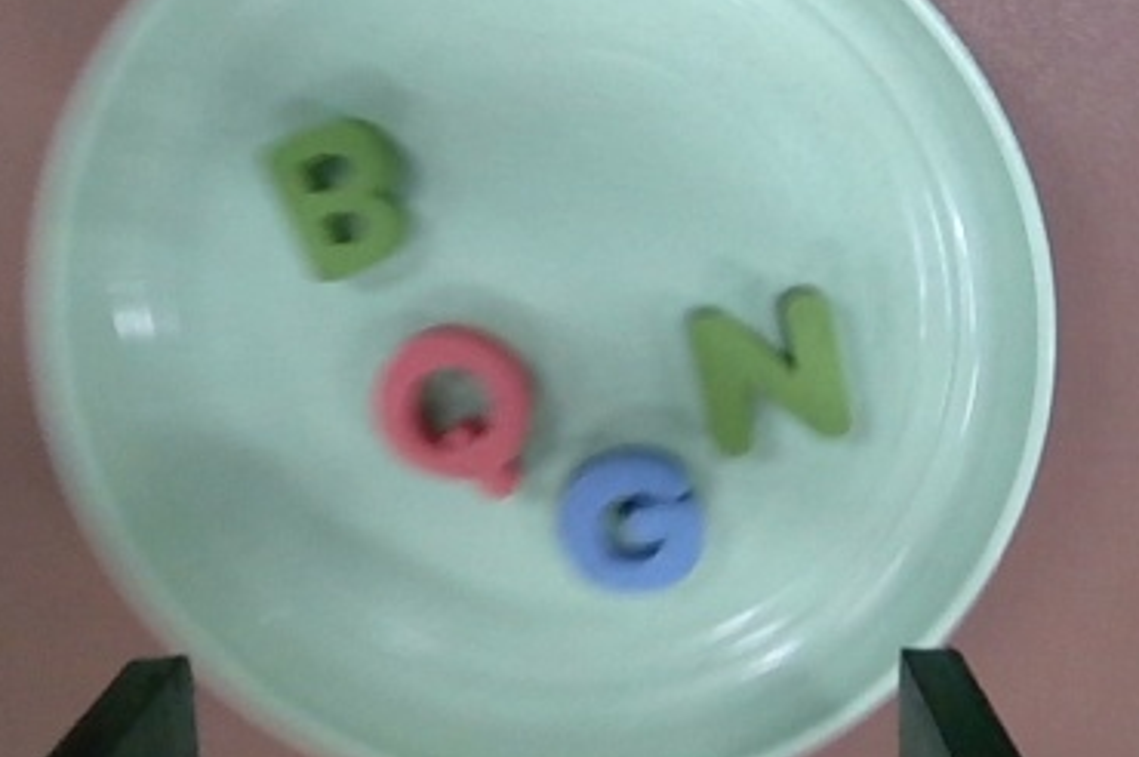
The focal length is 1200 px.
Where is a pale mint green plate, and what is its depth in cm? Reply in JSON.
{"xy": [663, 93], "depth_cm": 23.9}
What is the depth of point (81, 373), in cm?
24.2
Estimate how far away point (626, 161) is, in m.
0.243
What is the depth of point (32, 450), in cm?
27.2
